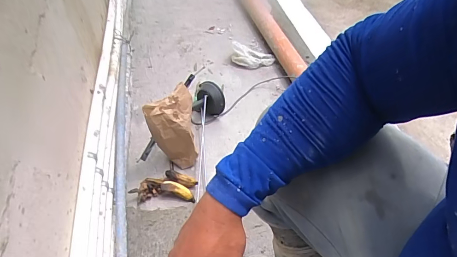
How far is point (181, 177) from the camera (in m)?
0.92
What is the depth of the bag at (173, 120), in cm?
92.9
